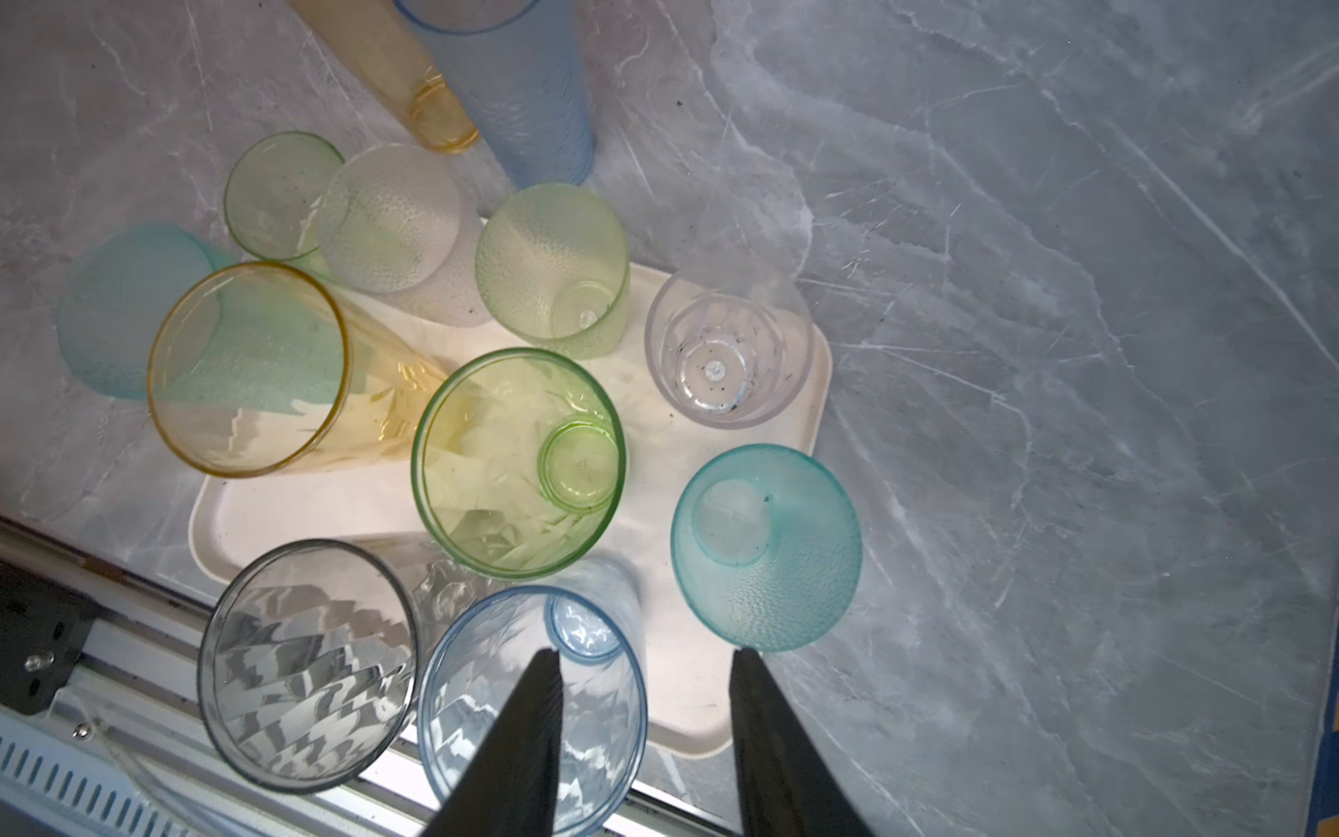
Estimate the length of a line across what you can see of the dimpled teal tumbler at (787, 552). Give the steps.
Physical size ≈ 7.9 cm
Opposite edges: (672, 523), (859, 570)
Size in the image = sqrt((859 - 672)^2 + (570 - 523)^2) = 193 px
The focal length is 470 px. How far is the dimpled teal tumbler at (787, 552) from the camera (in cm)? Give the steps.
Depth = focal length * physical size / size in the image = 470 * 7.9 / 193 = 19.2 cm
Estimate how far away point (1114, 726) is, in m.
0.287
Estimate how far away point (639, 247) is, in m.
0.340
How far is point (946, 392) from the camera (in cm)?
31.7
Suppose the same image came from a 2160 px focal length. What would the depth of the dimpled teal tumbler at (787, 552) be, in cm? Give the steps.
Depth = focal length * physical size / size in the image = 2160 * 7.9 / 193 = 88.4 cm
